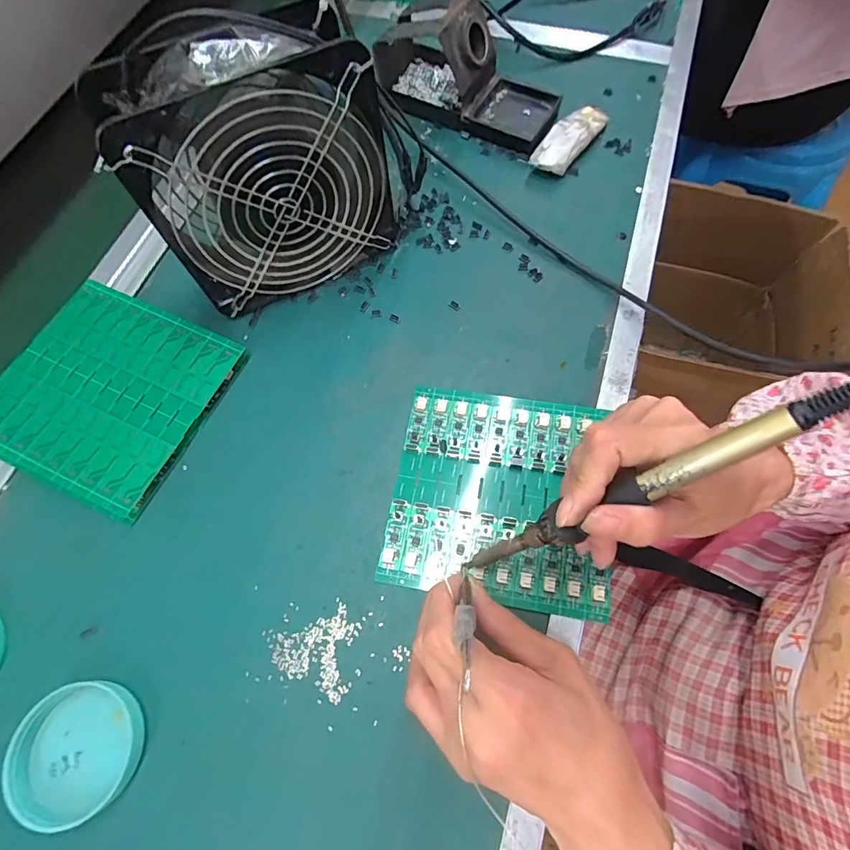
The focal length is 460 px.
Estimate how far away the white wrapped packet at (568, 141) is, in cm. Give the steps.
Edge pixels: (595, 107), (540, 171)
Real size ≈ 7.3 cm
Size in the image = √((595 - 540)² + (171 - 107)²) = 84 px
Distance from the camera = focal length × real size / size in the image = 460 × 7.3 / 84 = 40.0 cm
